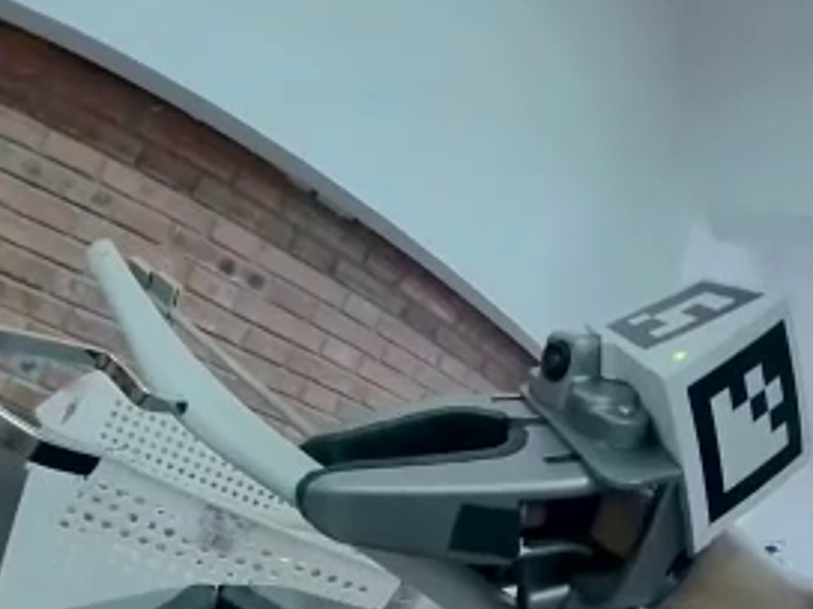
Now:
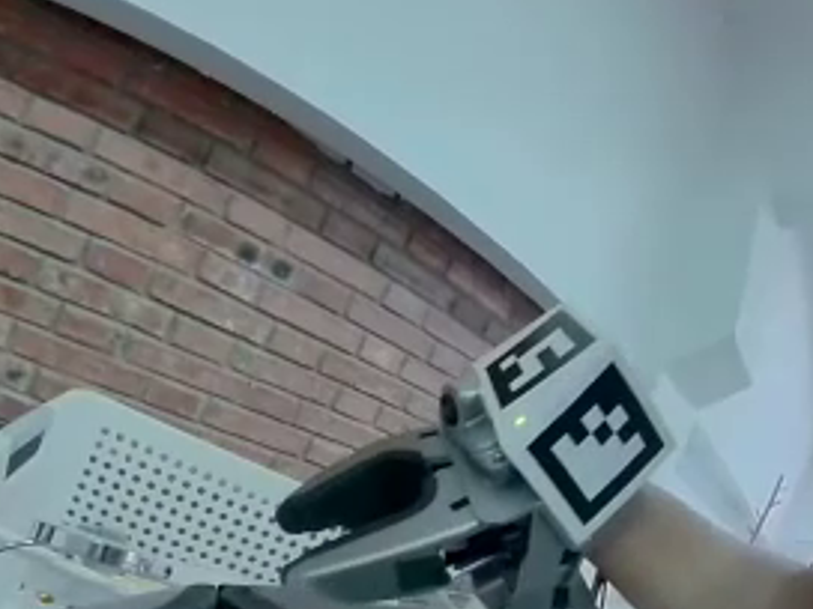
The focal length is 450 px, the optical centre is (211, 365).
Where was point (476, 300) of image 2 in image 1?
[426, 307]
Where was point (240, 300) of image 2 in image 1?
[221, 306]
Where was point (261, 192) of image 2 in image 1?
[240, 216]
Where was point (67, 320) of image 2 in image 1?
[75, 321]
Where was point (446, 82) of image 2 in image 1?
[398, 124]
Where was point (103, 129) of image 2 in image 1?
[108, 161]
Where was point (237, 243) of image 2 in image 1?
[219, 258]
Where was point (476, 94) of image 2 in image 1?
[424, 133]
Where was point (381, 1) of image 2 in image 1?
[344, 56]
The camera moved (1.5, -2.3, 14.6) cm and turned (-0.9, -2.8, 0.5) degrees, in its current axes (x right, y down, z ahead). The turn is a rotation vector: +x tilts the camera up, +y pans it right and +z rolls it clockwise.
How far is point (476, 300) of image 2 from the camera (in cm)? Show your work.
Match in image 1: (426, 307)
Lens distortion: too large to triangulate
Estimated depth ≈ 93.2 cm
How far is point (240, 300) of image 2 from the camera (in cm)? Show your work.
Match in image 1: (221, 306)
Lens distortion: small
With the camera's turn undone = (221, 306) rotated by (0.9, 2.8, -0.5) degrees = (243, 298)
Shift in x = 243 − 240 = 3 px, too small to triangulate
Estimated depth ≈ 80.0 cm
